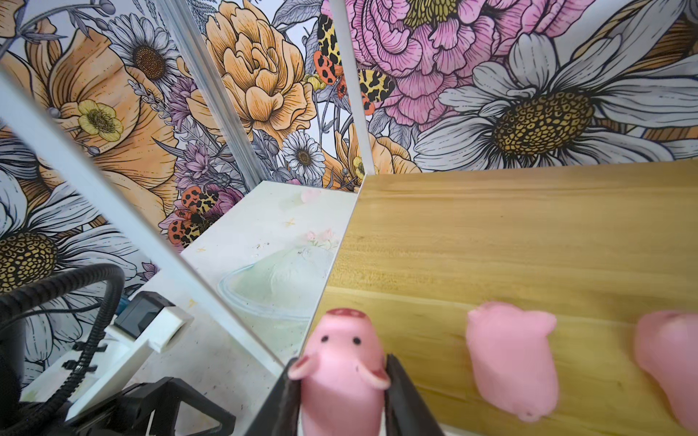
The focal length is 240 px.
Less than 30 centimetres from the camera: is that where point [546, 257] is? -> yes
Estimate the distance from the camera to point [327, 288]. -> ~17 centimetres
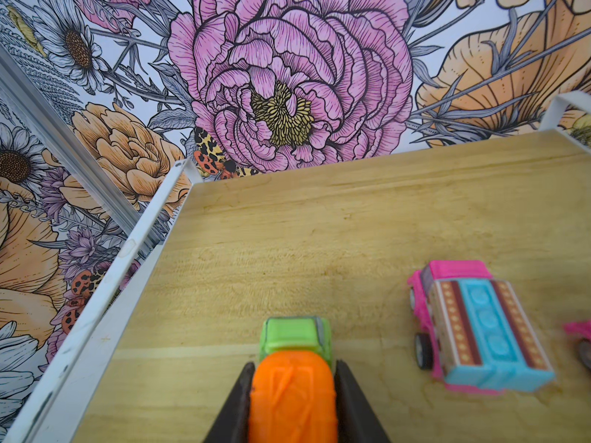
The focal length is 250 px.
Less than 30 centimetres from the camera: is that where point [334, 295] is? -> yes
Estimate the distance from the camera to point [442, 46]. -> ~28 centimetres
